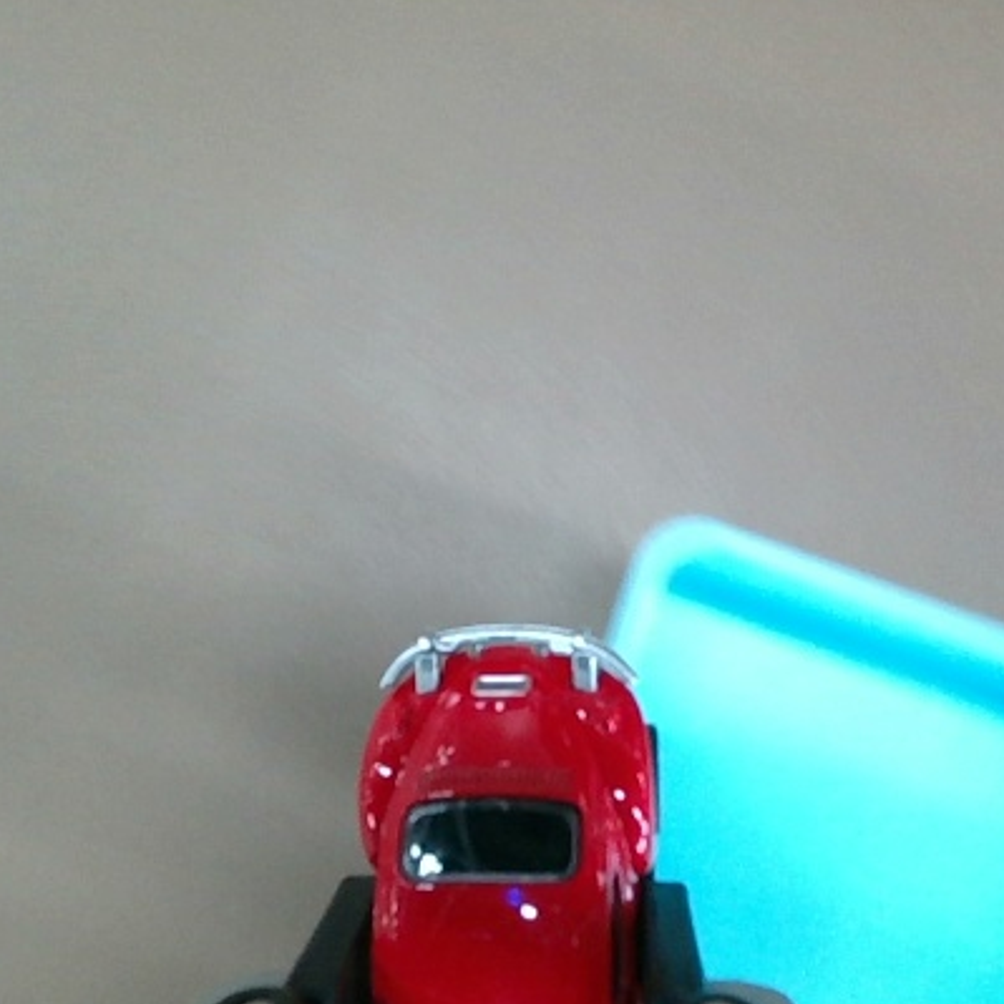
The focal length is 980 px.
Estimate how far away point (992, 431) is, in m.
0.314
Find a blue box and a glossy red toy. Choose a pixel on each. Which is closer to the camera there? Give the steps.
Blue box: at (980, 859), depth: about 31.5 cm
Glossy red toy: at (507, 922), depth: about 13.0 cm
Compare the depths: 13.0 < 31.5
Closer: glossy red toy
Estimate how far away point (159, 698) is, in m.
0.308
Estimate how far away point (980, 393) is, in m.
0.313
